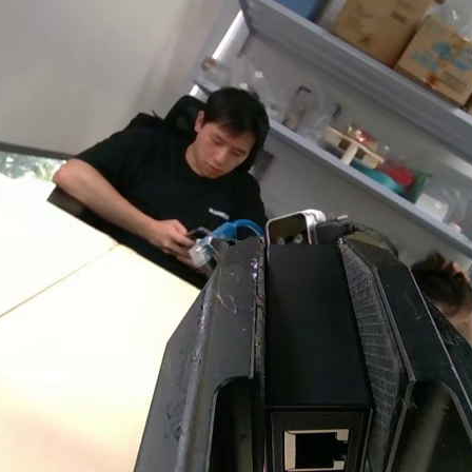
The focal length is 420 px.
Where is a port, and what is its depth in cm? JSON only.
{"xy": [311, 450], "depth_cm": 7.0}
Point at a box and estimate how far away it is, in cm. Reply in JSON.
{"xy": [439, 58], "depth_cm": 139.2}
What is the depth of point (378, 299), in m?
0.070
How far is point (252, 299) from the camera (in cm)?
6.9
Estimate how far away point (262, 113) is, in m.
1.121
